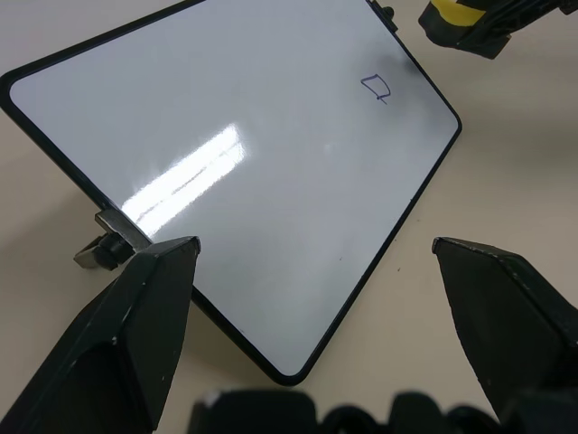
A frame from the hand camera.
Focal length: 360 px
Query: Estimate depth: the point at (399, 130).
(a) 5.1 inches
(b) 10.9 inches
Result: b
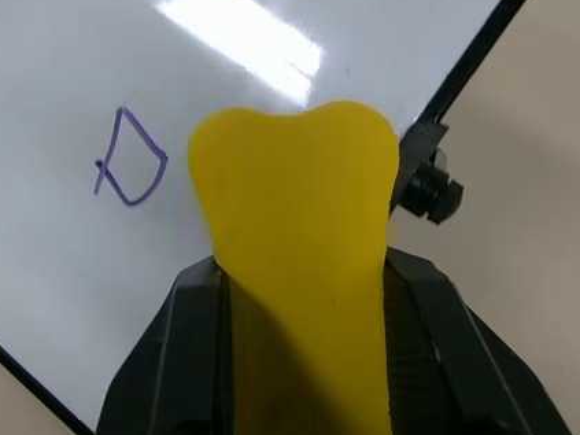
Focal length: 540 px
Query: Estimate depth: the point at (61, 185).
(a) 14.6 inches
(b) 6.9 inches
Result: b
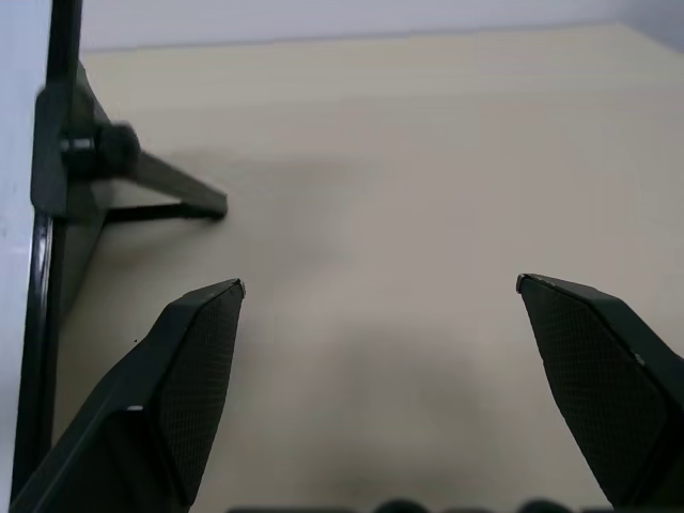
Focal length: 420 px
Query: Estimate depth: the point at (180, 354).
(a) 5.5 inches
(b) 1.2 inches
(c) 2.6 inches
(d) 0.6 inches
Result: c
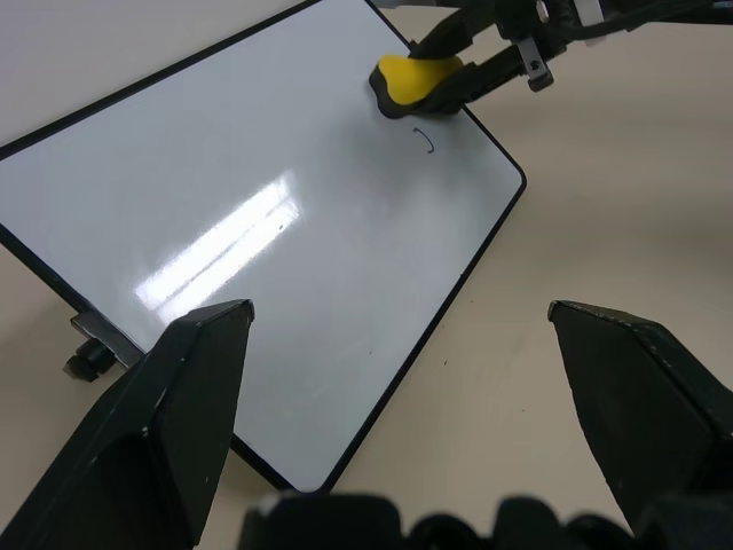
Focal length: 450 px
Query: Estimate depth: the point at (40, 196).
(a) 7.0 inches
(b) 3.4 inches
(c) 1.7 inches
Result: a
